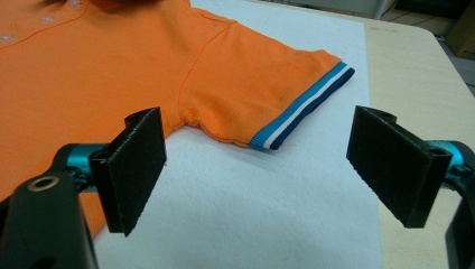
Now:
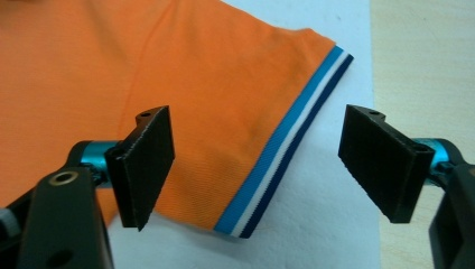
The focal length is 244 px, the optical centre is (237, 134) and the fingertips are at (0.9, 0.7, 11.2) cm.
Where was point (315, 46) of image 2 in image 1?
[327, 59]
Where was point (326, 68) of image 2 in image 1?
[335, 72]
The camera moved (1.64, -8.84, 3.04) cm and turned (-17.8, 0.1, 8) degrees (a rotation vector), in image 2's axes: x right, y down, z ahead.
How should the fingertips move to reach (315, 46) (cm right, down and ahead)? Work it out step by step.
Match in image 1: (327, 59)
Lens distortion: small
Without the rotation = (327, 59) rotated by (17.8, -0.1, -8) degrees = (323, -51)
Shift in y = -51 - 46 = -97 px
Pixels from centre = -51 - 134 = -185 px
Depth = (focal length * move down - pixels from centre * move ahead) / shift = (244 * (-8.84) - (-185) * 3.04) / (-97) = (-2156.96 - (-562.4)) / (-97) = -1594.56 / (-97) = 16.4 cm
Right of the camera = (x - centre x) * depth / focal length = (315 - 237) * 16.4 / 244 = 5.2 cm
Down from the camera = (y - centre y) * depth / focal length = (46 - 134) * 16.4 / 244 = -5.9 cm
Offset = (right, down, depth) - fingertips = (5.2, -5.9, 16.4) - (0.9, 0.7, 11.2) = (4.3, -6.6, 5.2) cm
Would closing now pinch that exact spot? no
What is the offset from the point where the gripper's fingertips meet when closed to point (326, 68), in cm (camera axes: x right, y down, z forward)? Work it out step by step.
Match in image 1: (335, 72)
Lens distortion: small
Without the rotation = (335, 72) rotated by (17.8, -0.1, -8) degrees = (333, -35)
Shift in y = -35 - 68 = -103 px
Pixels from centre = -35 - 134 = -169 px
Depth = (focal length * move down - pixels from centre * move ahead) / shift = (244 * (-8.84) - (-169) * 3.04) / (-103) = (-2156.96 - (-513.76)) / (-103) = -1643.2 / (-103) = 16.0 cm
Right of the camera = (x - centre x) * depth / focal length = (326 - 237) * 16.0 / 244 = 5.8 cm
Down from the camera = (y - centre y) * depth / focal length = (68 - 134) * 16.0 / 244 = -4.3 cm
Offset = (right, down, depth) - fingertips = (5.8, -4.3, 16.0) - (0.9, 0.7, 11.2) = (4.9, -5.0, 4.8) cm
Would closing now pinch that exact spot? no
